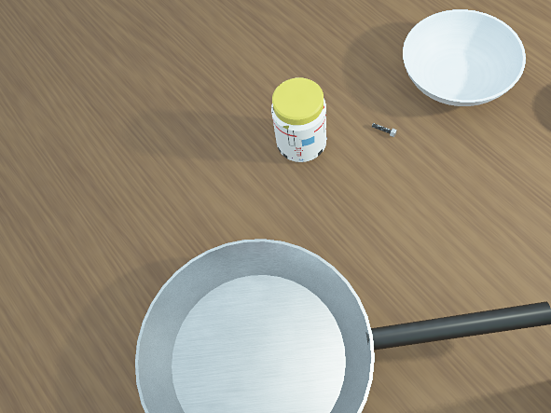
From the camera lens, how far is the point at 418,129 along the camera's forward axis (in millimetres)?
714

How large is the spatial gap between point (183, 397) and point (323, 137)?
0.34 metres

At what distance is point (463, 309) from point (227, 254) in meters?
0.26

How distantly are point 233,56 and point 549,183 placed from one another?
17.32 inches

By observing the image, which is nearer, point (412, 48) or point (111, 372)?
point (111, 372)

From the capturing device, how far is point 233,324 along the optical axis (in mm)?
620

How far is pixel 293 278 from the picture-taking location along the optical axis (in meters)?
0.63

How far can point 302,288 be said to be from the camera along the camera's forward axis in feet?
2.07

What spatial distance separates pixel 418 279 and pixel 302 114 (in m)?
0.22

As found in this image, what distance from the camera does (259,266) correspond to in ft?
2.08

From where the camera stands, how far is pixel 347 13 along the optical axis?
80.9cm

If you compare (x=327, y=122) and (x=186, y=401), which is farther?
(x=327, y=122)

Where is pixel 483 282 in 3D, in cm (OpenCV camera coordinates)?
(22.7, 8.3, 62.0)

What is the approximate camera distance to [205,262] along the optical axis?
0.62 meters

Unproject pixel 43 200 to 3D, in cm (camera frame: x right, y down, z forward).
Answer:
(-29.5, -0.7, 71.7)

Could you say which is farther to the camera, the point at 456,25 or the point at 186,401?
the point at 456,25

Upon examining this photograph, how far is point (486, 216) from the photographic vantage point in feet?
2.15

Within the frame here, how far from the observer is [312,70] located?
0.77m

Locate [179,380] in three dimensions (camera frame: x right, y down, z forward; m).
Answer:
(-0.102, 0.185, 0.598)

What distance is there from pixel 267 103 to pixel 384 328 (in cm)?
34.3

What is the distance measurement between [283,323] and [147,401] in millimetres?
161
